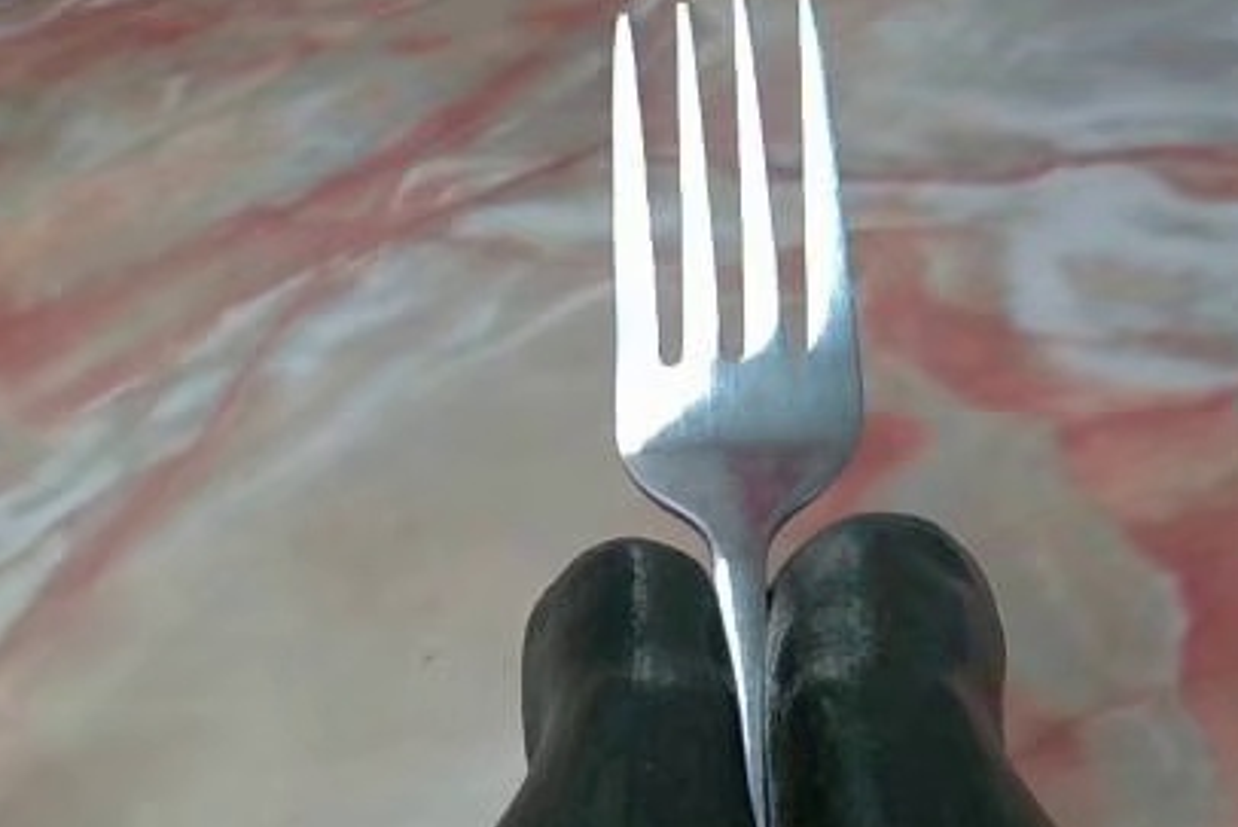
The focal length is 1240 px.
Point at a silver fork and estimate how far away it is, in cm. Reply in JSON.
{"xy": [730, 444], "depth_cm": 11.4}
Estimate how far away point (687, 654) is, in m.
0.088
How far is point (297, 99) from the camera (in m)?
0.426
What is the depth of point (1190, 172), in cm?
29.2
